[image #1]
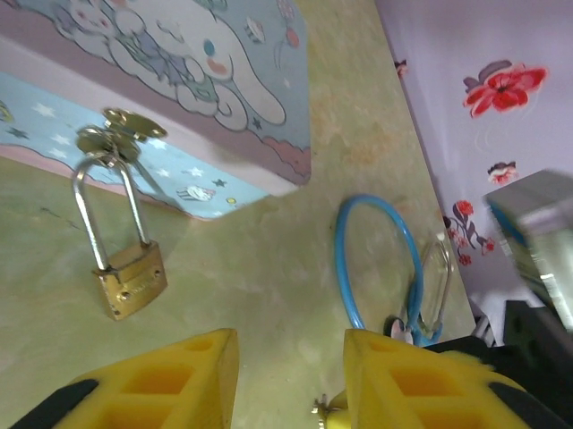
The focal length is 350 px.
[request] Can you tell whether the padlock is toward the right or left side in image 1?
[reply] left
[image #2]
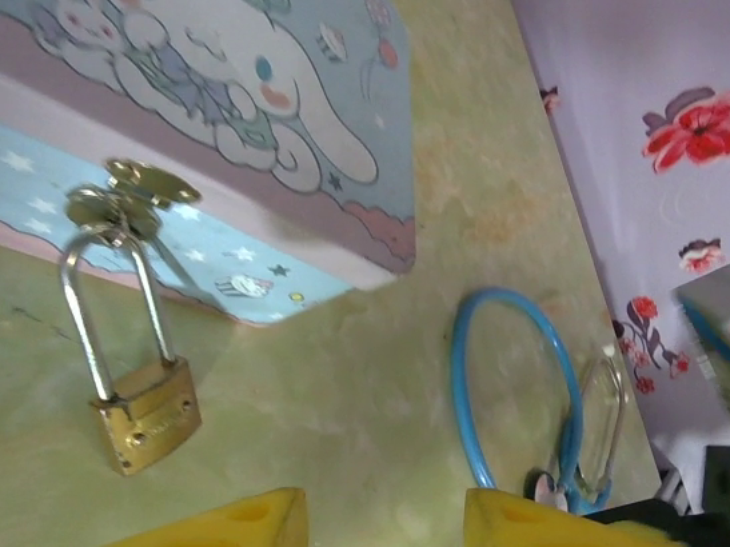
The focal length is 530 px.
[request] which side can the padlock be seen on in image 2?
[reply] left
